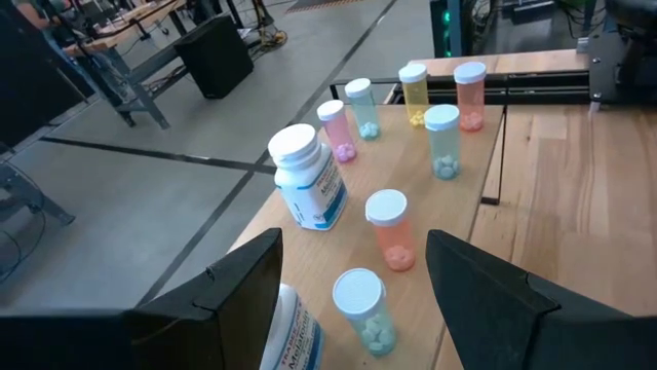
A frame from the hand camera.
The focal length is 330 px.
Tell me if the tool tip is pointed at the pink vial @ 332,116 with no more than 3 cm of miss. -> Yes
what correction lines the end effector up with the pink bottle @ 470,71? horizontal and vertical
I need it in cm. No need to be exact. -> Right 11 cm / up 5 cm
Tell me the gap between the fingertips and the white bottle @ 309,181. I need it in cm. No need to be exact. -> ~15 cm
Give the along-axis distance from the fingertip plane to the pink vial @ 332,116. I need it in cm. No need to be exact. -> ~23 cm
